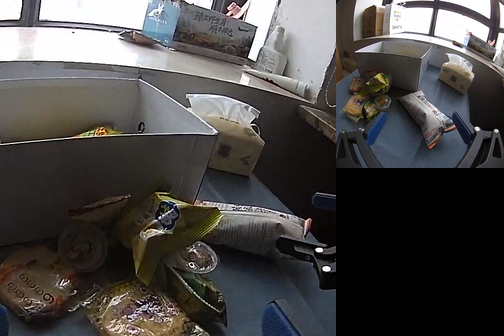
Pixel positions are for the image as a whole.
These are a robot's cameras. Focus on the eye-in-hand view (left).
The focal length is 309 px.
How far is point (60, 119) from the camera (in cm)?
45.4
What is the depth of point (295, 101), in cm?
70.1
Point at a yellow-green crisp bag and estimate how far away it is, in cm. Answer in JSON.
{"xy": [161, 227], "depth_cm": 28.2}
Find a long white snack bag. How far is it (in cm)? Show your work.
Pixel: (254, 227)
Endpoints: (248, 253), (257, 206)
Size in the image = sqrt((257 - 248)**2 + (253 - 206)**2) = 48 px
Actual size ~ 5.8 cm
Distance = focal length * actual size / size in the image = 309 * 5.8 / 48 = 37.3 cm
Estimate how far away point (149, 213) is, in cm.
30.3
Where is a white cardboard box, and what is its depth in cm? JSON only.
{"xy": [88, 172], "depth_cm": 30.0}
